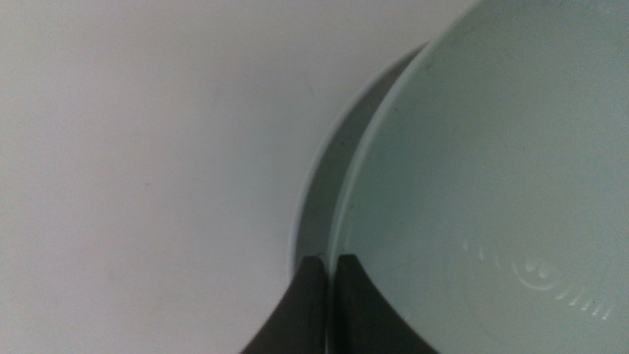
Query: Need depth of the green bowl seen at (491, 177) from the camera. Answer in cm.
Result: about 12.8 centimeters
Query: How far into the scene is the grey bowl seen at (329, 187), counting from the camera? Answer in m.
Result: about 0.181 meters
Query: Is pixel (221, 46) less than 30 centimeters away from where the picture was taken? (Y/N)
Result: Y
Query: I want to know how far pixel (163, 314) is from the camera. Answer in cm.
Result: about 17.1 centimeters
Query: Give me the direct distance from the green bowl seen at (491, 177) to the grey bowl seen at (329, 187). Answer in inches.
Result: about 2.8 inches
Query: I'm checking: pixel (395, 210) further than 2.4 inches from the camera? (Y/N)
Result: Y
